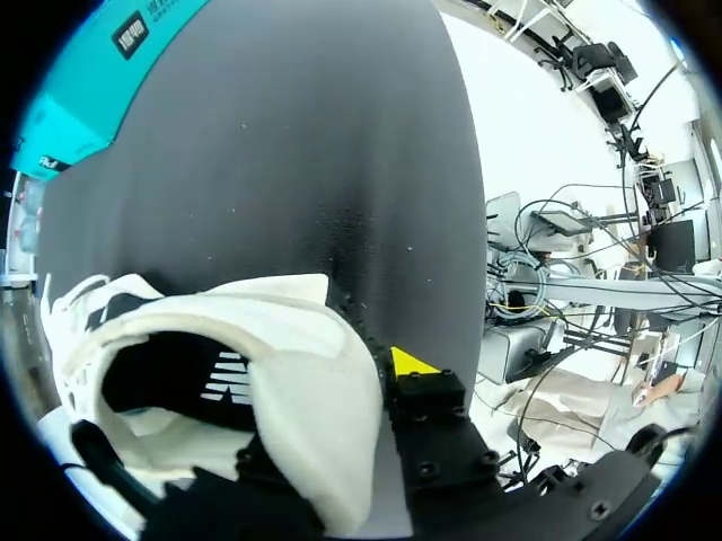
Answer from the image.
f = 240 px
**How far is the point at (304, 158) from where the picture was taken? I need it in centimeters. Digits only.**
16.8

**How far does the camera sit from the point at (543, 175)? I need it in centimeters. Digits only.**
123.1

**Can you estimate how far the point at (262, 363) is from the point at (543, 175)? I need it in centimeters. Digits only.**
181.0

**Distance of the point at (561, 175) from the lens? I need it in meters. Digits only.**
1.294

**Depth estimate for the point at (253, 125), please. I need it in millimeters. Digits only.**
158

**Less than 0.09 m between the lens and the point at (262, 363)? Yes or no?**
yes

